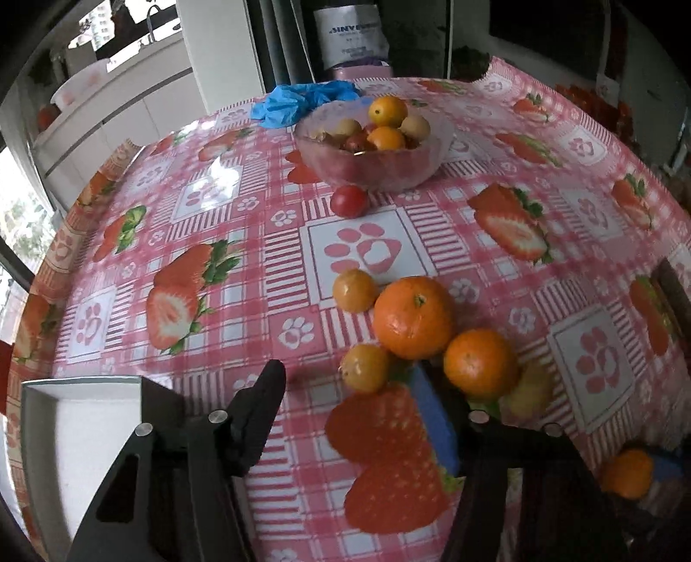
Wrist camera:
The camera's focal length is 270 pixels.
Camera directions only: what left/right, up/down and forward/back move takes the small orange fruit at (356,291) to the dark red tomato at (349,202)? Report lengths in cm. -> 0 cm to the left, then 6 cm up, then 4 cm forward
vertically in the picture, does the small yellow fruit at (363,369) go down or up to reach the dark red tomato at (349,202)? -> Up
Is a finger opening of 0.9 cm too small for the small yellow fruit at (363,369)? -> Yes
